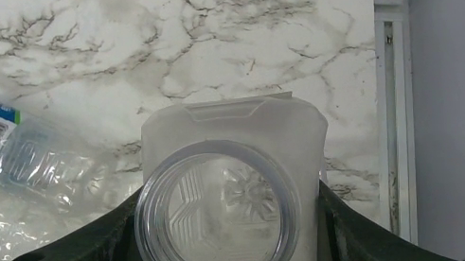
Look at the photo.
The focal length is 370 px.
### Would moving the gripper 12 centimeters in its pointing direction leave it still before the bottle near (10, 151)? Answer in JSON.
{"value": false}

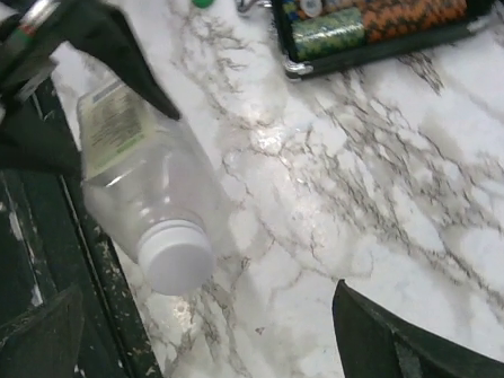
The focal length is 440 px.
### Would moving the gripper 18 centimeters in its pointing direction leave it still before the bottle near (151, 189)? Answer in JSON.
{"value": false}

